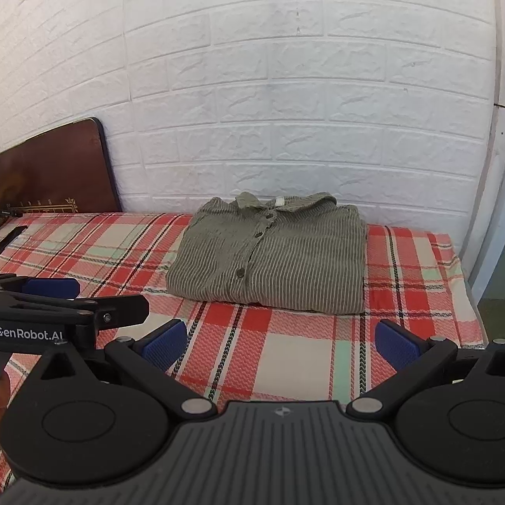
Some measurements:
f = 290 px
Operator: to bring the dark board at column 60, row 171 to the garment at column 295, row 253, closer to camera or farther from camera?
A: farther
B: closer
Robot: B
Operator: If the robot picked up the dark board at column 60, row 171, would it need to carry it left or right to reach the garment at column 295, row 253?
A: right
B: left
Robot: A
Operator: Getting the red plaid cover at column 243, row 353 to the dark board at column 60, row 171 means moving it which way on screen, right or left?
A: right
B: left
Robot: B
